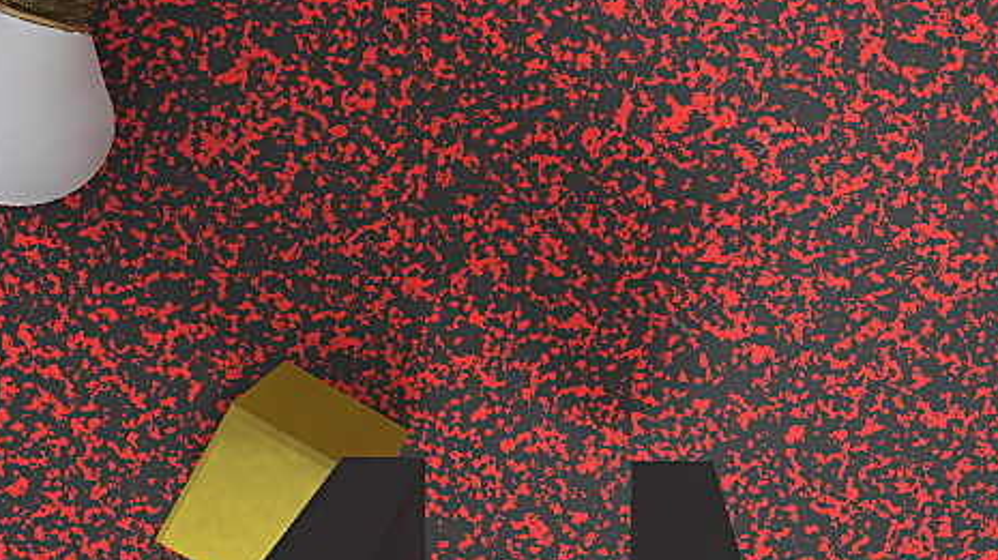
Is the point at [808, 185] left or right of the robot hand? right
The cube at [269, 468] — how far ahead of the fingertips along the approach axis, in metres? 0.028m
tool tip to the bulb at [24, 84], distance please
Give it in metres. 0.103m
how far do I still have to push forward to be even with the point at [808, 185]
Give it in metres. 0.054m
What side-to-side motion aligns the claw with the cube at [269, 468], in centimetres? 4.3cm left
